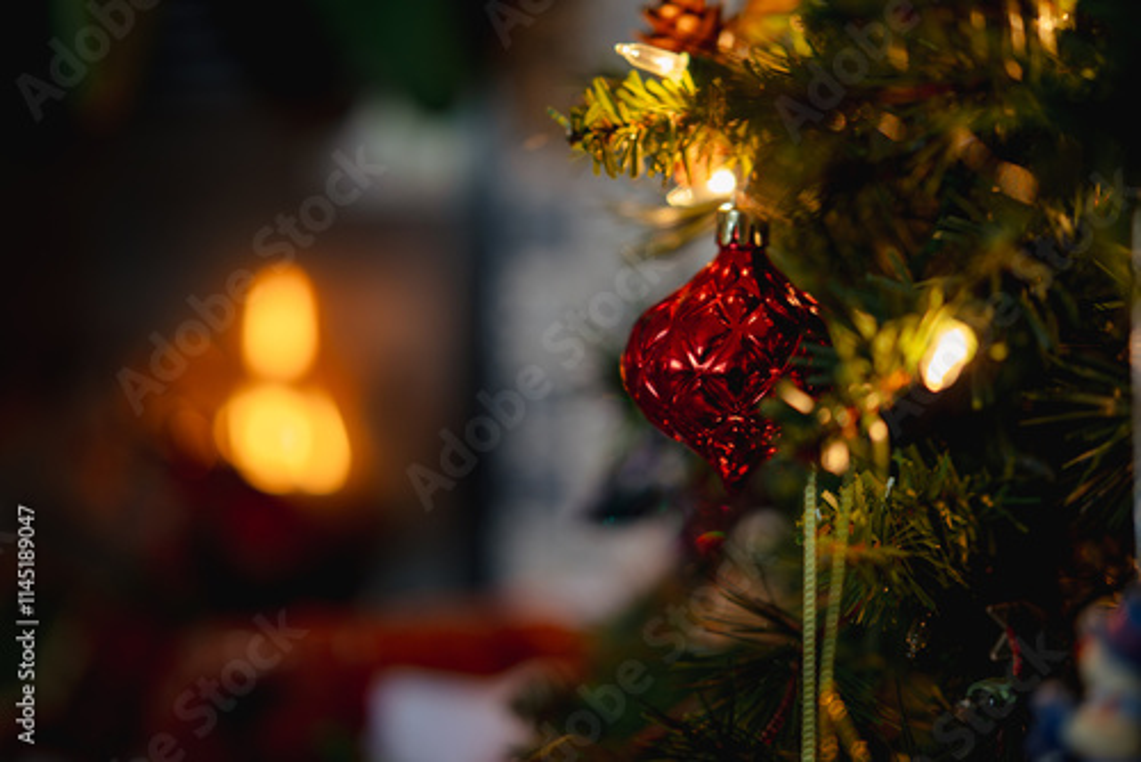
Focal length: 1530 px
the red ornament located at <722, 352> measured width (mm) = 53
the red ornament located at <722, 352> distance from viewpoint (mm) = 481
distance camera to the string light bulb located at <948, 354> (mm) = 464
